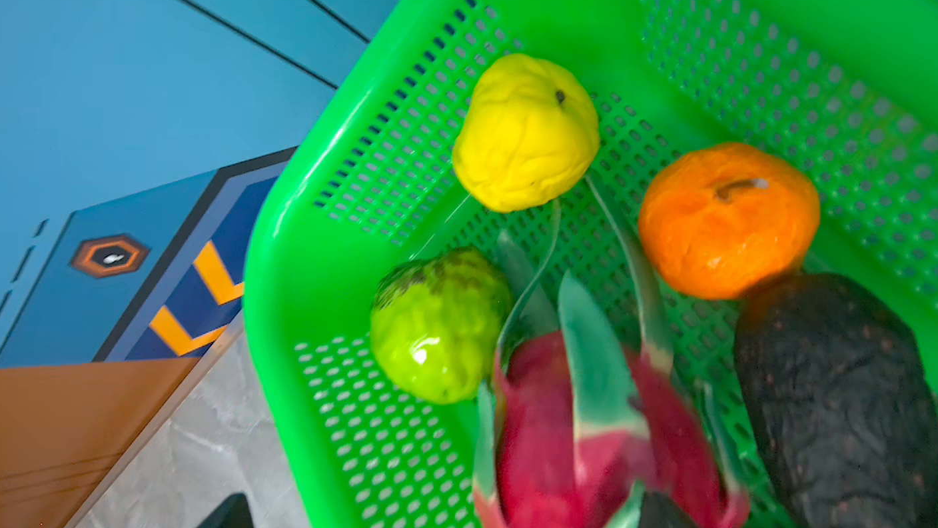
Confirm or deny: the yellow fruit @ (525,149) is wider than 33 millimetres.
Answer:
Yes.
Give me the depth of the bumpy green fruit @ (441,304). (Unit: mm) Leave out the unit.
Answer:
206
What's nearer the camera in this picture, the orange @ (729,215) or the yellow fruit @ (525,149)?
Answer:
orange
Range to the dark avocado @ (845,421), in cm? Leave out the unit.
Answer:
14.1
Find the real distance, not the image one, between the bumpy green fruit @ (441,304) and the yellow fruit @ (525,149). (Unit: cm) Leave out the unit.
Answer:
7.6
